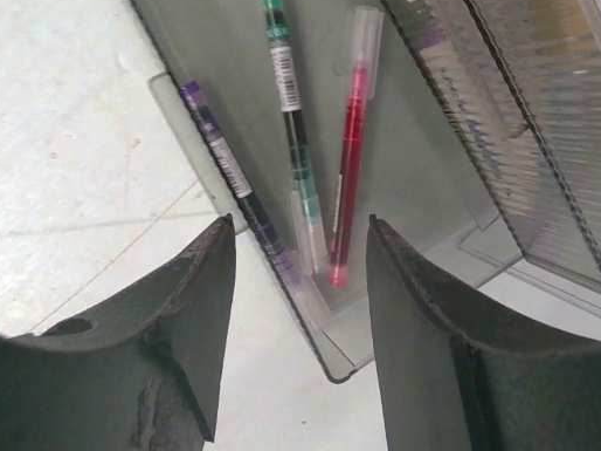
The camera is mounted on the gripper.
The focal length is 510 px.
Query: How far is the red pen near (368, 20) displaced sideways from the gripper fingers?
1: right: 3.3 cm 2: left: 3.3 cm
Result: 1
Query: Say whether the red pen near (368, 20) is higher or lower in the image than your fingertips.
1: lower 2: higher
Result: 2
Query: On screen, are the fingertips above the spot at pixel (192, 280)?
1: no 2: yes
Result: 2
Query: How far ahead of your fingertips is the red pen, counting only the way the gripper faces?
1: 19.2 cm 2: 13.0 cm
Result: 2
